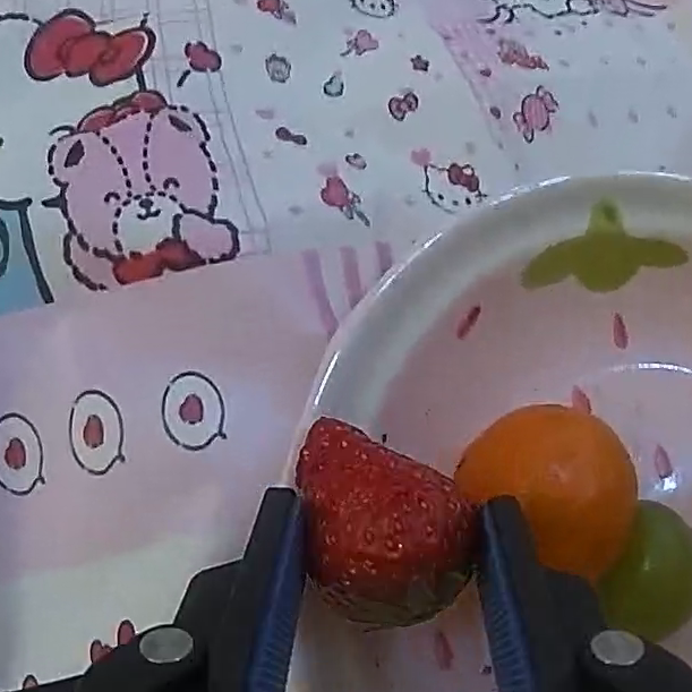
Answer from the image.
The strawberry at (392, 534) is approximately 3 cm in width.
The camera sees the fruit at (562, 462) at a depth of 13 cm.
